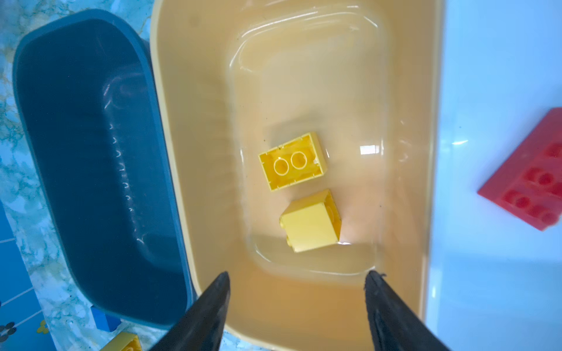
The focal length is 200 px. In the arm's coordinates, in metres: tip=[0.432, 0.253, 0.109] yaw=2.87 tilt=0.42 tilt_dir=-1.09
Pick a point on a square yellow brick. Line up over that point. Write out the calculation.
Square yellow brick: pixel (311, 220)
Where the gripper would land: (315, 228)
Error right in the image ~ -0.004 m
Error up in the image ~ 0.006 m
Image right, in the arm's axes = (cos(yaw), sin(yaw)) = (cos(2.87), sin(2.87)) = (-0.963, 0.268)
Image up, in the arm's axes = (-sin(yaw), cos(yaw)) = (-0.268, -0.963)
Move = error right * image right + error up * image up = -0.004 * (-0.963, 0.268) + 0.006 * (-0.268, -0.963) = (0.002, -0.007) m
Target = tip + move = (0.432, 0.253) + (0.002, -0.007) = (0.434, 0.246) m
Length of the move = sqrt(0.002**2 + (-0.007)**2) = 0.007 m
Lined up to begin with (within 0.02 m)? 0.007 < 0.02, so yes
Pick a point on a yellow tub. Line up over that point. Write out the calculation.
Yellow tub: pixel (268, 71)
Where the gripper would land: (315, 228)
Error right in the image ~ -0.048 m
Error up in the image ~ 0.117 m
Image right, in the arm's axes = (cos(yaw), sin(yaw)) = (cos(2.87), sin(2.87)) = (-0.963, 0.268)
Image up, in the arm's axes = (-sin(yaw), cos(yaw)) = (-0.268, -0.963)
Move = error right * image right + error up * image up = -0.048 * (-0.963, 0.268) + 0.117 * (-0.268, -0.963) = (0.015, -0.126) m
Target = tip + move = (0.432, 0.253) + (0.015, -0.126) = (0.447, 0.127) m
Length of the move = sqrt(0.015**2 + (-0.126)**2) = 0.127 m
Lined up to begin with (within 0.02 m)? 0.127 >= 0.02, so no
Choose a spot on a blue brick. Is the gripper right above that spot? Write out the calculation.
Blue brick: pixel (106, 322)
Where the gripper would land: (315, 228)
Error right in the image ~ -0.329 m
Error up in the image ~ -0.201 m
Image right, in the arm's axes = (cos(yaw), sin(yaw)) = (cos(2.87), sin(2.87)) = (-0.963, 0.268)
Image up, in the arm's axes = (-sin(yaw), cos(yaw)) = (-0.268, -0.963)
Move = error right * image right + error up * image up = -0.329 * (-0.963, 0.268) + (-0.201) * (-0.268, -0.963) = (0.371, 0.105) m
Target = tip + move = (0.432, 0.253) + (0.371, 0.105) = (0.803, 0.358) m
Length of the move = sqrt(0.371**2 + 0.105**2) = 0.386 m
Lined up (within 0.02 m)? 0.386 >= 0.02, so no
